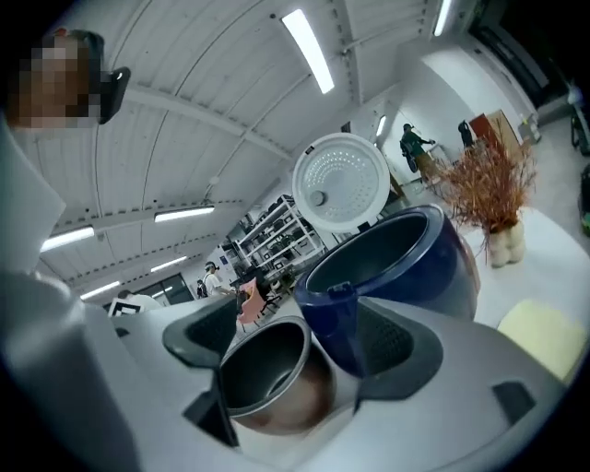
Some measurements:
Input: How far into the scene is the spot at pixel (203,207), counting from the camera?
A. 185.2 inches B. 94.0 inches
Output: B.
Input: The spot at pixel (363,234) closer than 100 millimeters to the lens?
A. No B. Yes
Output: A.
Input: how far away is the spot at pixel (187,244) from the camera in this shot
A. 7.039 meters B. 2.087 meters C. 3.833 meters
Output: C.
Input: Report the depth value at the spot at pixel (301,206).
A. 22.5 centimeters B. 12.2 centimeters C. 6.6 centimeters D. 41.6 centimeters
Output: D.
